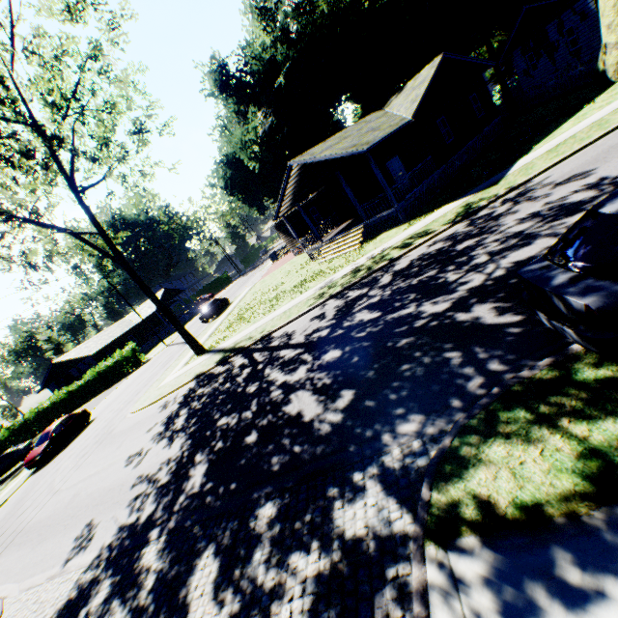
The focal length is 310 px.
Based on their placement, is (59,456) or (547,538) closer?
(547,538)

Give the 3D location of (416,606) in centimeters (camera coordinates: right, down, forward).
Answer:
(106, 293, 304)

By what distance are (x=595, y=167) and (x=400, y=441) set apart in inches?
402

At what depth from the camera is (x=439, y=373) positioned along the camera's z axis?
5703mm

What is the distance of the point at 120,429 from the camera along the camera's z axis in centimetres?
1673

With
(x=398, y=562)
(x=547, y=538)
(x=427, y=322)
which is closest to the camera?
(x=547, y=538)

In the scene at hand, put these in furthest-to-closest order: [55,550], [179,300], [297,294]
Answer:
1. [179,300]
2. [297,294]
3. [55,550]

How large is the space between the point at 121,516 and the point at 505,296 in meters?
11.1

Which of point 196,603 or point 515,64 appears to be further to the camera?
point 515,64

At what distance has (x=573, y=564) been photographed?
2658 mm

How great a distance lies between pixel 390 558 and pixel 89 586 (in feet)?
23.1

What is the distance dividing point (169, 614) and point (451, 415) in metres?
5.29

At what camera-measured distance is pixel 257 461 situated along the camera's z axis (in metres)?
6.79

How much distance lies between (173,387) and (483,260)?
16071 mm

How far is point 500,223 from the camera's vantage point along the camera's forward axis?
973 cm

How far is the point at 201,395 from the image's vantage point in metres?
13.2

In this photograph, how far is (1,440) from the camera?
148ft

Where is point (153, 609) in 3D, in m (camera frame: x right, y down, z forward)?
(-2.52, 4.86, 4.99)

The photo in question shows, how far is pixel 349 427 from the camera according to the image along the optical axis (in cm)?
594

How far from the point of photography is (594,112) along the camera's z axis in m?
13.7

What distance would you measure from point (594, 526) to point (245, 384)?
31.9 feet

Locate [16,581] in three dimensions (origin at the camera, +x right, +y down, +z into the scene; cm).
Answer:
(-835, 780, 884)

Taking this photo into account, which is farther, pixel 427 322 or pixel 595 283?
pixel 427 322
